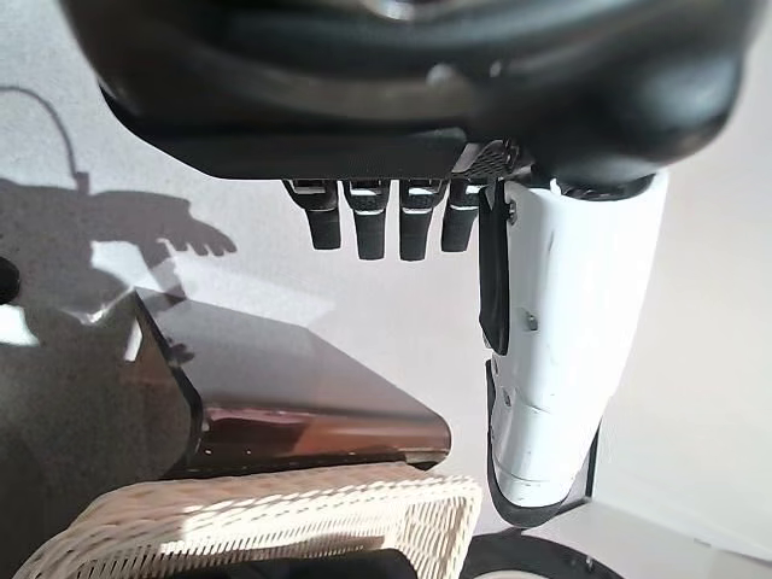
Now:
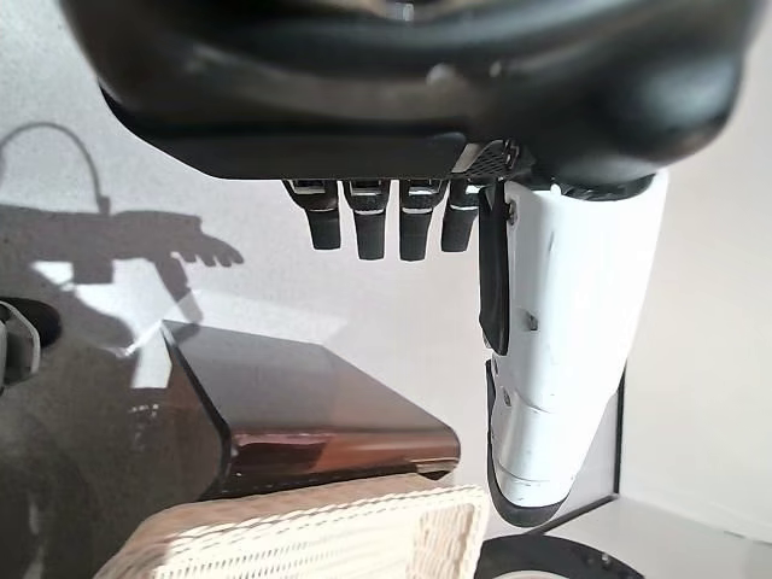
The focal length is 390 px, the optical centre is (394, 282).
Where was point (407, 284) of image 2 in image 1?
[398, 270]
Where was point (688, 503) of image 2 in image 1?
[659, 509]
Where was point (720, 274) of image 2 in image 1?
[707, 284]
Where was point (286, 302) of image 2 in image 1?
[271, 278]
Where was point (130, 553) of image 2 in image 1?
[73, 535]
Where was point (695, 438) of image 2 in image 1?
[671, 445]
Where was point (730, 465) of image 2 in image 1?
[703, 472]
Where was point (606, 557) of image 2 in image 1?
[589, 560]
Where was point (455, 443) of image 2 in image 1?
[446, 433]
